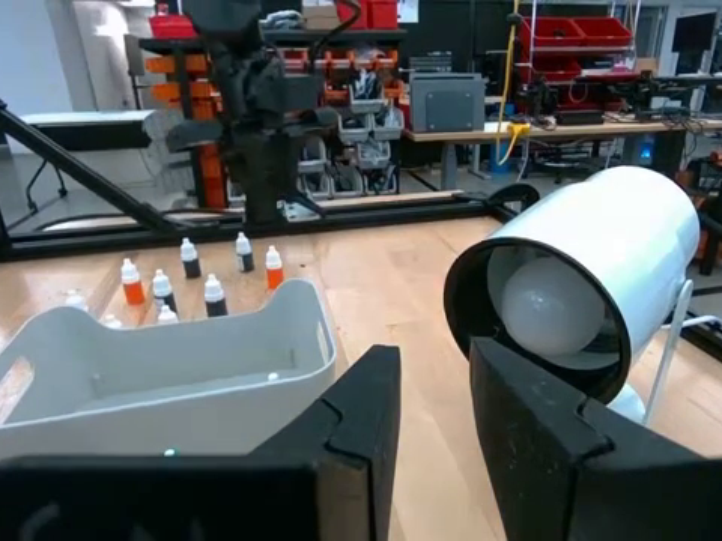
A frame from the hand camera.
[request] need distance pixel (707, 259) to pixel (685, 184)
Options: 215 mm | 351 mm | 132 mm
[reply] 351 mm
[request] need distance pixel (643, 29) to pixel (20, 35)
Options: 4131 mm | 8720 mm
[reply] 4131 mm
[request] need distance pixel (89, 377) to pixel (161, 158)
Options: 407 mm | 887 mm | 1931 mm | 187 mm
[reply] 1931 mm
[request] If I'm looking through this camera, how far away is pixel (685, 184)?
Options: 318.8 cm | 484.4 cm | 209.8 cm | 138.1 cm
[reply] 209.8 cm
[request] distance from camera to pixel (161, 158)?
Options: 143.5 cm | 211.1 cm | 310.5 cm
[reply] 211.1 cm
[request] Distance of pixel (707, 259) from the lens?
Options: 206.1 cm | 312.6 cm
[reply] 206.1 cm
